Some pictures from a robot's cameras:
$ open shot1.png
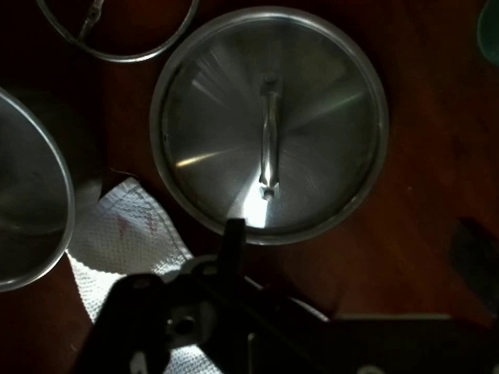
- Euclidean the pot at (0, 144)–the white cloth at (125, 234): 0.123 metres
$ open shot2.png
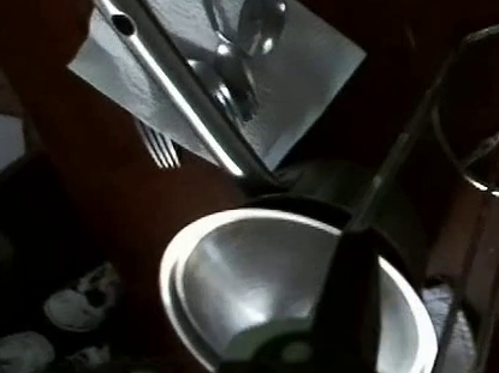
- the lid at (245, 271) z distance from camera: 0.585 metres
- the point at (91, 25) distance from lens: 0.638 metres
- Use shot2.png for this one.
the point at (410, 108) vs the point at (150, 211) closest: The point at (410, 108)
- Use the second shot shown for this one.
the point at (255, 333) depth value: 0.604 metres
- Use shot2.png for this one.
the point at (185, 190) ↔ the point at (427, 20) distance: 0.235 metres
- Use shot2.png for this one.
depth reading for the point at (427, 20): 0.545 metres
